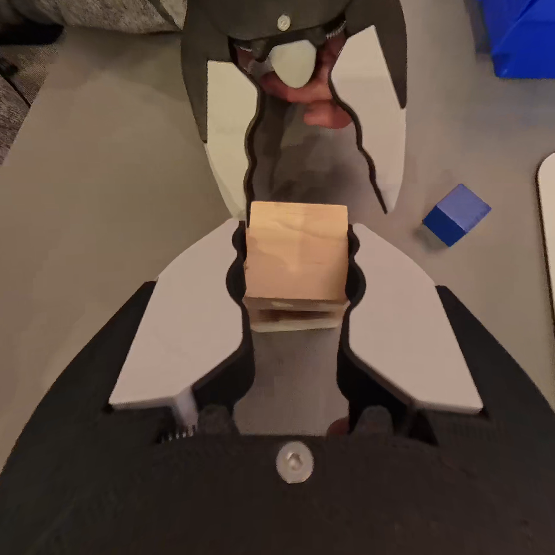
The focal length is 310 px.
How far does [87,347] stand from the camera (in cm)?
7.8

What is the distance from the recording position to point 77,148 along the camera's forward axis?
0.816 ft

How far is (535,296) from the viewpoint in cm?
19.3

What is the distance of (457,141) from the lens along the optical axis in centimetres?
22.3

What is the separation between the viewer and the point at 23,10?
268mm

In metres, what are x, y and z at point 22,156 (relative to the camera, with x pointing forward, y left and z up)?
(0.250, 0.201, 0.099)

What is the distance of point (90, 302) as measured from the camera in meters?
0.217

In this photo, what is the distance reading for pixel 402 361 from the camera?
2.84 inches

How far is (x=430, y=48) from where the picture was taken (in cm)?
24.6

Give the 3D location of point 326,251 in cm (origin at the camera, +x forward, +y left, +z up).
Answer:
(11.8, -1.9, 1.1)

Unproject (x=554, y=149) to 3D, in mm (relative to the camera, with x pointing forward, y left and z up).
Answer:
(214, -210, 98)

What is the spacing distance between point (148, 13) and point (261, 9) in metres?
0.167

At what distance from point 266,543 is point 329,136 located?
242 millimetres

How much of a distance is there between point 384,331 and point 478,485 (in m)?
0.034

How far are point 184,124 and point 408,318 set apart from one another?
24.1 centimetres

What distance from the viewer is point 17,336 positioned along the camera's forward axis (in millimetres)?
216

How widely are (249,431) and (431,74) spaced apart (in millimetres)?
301
